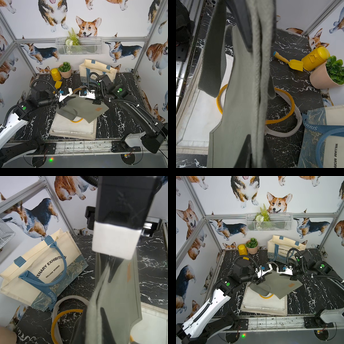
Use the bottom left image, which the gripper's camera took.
### Looking at this photo, what's the depth of pixel <148, 340> (cm)? Tell me briefly.
I'd estimate 27.9 cm.

### Is pixel <95, 227> in front of pixel <52, 196>, as seen from the camera?
yes

### distance camera pixel <39, 244>
Measure in cm. Tell me briefly.
Looks like 51.1 cm.

### Could you tell me how far apart pixel <34, 180> and pixel <18, 249> really are (cm)? Tell me briefly.
42.6 cm or so.

### Does pixel <34, 180> sit beyond the 160 cm mark from the camera?
no

### how far away is pixel <95, 227> from pixel <77, 271>
Measure in cm. Tell me briefly.
It comes to 53.4 cm.

### distance from camera to pixel <18, 249> (cm)? Tell me briefly.
That's 58.0 cm.

